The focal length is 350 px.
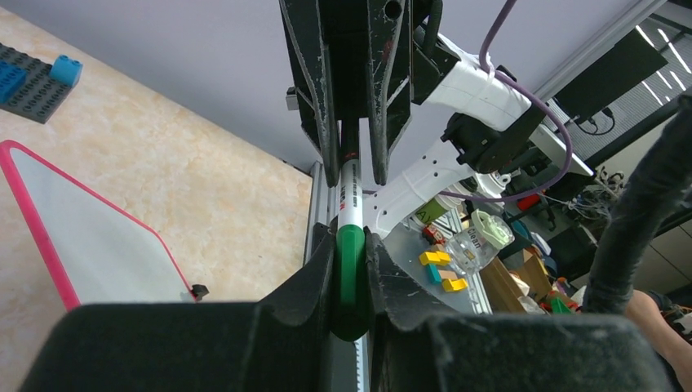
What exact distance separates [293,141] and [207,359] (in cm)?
86.0

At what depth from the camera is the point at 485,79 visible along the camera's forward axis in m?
0.409

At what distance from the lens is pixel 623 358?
0.030m

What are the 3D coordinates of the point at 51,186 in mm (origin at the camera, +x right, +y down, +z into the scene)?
(-230, -7, 268)

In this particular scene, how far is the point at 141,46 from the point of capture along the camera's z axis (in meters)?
0.717

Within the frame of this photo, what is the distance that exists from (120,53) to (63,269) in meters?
0.683

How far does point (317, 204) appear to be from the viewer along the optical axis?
80.9cm

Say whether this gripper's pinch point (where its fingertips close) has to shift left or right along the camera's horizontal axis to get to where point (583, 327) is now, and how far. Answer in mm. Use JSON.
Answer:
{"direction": "right", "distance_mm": 21}

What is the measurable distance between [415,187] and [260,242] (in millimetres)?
293

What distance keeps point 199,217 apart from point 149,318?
604mm

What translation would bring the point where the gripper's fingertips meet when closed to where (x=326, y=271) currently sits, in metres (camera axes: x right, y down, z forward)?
(-0.007, 0.003, -0.046)

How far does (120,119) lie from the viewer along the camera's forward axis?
61.4cm

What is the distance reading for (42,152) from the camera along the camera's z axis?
1.614 feet

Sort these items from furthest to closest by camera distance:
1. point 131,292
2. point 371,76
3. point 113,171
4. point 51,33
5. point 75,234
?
point 51,33 > point 113,171 > point 131,292 > point 75,234 > point 371,76

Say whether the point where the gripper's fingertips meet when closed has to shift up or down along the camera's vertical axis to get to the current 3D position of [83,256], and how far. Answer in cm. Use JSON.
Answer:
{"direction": "down", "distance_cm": 2.4}

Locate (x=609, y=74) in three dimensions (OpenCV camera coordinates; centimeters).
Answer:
(61.7, -29.0, 83.5)

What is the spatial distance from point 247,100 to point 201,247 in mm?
387

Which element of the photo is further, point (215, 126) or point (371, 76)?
point (215, 126)

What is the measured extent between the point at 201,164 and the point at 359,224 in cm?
60.4

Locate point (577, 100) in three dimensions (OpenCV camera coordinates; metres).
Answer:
(0.561, -0.238, 0.868)

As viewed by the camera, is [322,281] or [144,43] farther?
[144,43]

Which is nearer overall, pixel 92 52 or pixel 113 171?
pixel 113 171

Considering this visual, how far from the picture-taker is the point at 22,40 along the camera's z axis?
593mm

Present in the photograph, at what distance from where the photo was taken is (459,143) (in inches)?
21.45

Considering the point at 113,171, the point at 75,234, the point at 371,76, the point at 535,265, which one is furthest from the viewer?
the point at 535,265

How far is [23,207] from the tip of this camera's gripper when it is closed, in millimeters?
221

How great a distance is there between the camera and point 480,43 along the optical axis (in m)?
0.735
